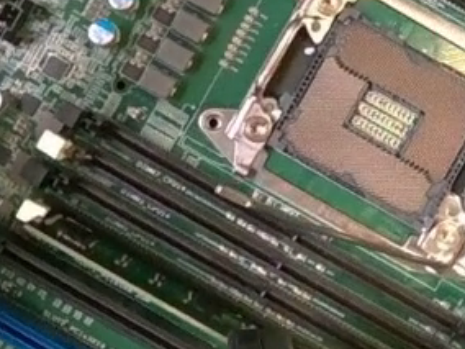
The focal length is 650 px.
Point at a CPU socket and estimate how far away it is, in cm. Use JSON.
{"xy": [377, 112], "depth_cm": 21.0}
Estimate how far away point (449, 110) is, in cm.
20.8
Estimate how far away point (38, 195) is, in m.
0.207
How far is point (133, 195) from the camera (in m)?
0.209
